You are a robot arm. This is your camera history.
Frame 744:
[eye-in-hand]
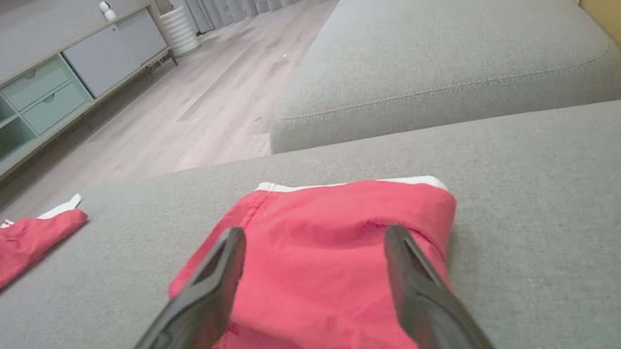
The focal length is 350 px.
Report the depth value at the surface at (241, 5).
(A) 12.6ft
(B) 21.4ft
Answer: A
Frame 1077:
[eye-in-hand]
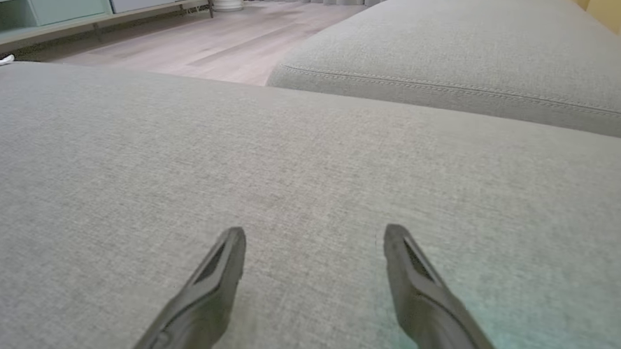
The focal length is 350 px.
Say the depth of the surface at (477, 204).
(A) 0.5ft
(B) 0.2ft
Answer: A
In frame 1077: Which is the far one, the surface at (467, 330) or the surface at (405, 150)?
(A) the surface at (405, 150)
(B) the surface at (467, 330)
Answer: A
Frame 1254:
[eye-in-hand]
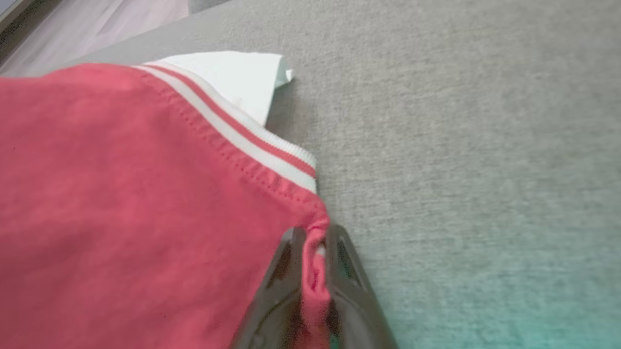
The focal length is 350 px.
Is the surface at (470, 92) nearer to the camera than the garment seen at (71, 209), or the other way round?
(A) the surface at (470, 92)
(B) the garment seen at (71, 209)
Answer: B
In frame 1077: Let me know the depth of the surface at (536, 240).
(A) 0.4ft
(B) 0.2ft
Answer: A
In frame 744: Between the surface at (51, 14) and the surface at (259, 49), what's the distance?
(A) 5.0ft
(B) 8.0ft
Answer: A
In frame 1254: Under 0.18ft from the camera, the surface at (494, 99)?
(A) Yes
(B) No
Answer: B
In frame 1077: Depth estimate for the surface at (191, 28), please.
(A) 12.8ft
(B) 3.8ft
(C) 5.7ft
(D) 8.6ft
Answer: D
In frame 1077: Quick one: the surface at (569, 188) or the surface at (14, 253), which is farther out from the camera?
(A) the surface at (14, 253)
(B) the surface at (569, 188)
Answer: B
